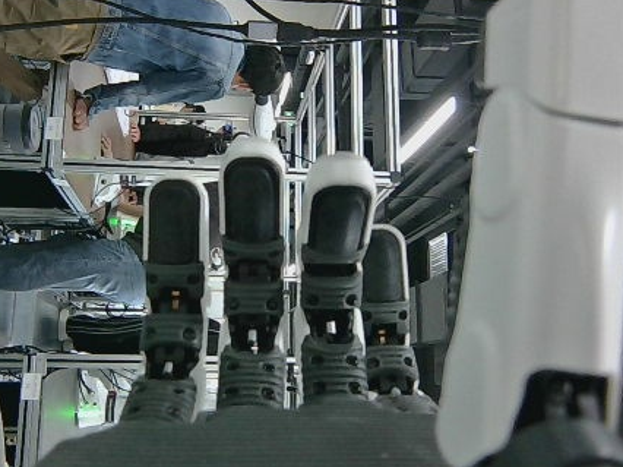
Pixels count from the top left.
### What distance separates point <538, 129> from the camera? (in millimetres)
approx. 76 mm

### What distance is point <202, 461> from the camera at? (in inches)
approx. 3.4 in

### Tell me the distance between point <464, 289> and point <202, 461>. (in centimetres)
approx. 3.9 cm

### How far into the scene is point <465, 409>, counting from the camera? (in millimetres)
approx. 81 mm

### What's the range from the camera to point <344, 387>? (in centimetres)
approx. 17.8 cm

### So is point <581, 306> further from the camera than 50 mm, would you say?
yes

